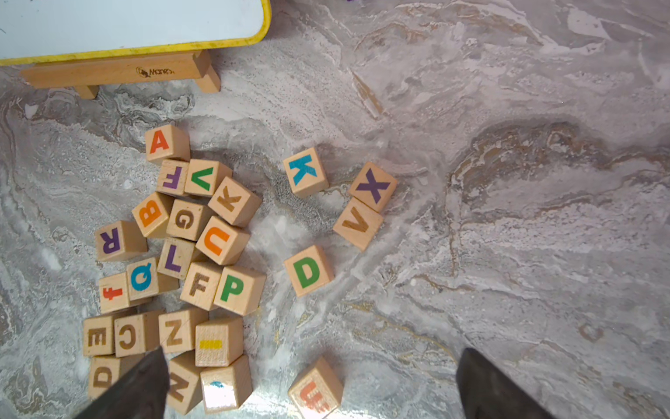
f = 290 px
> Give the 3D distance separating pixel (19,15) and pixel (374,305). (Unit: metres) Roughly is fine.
Looks like 0.40 m.
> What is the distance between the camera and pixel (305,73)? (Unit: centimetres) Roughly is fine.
29 cm, roughly.
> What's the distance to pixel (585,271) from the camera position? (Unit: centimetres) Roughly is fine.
Depth: 24 cm.
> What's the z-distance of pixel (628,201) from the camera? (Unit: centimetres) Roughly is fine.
Pixel (628,201) sits about 25 cm away.
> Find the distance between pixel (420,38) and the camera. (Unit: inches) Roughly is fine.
About 11 in from the camera.
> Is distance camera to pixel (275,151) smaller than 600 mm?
Yes
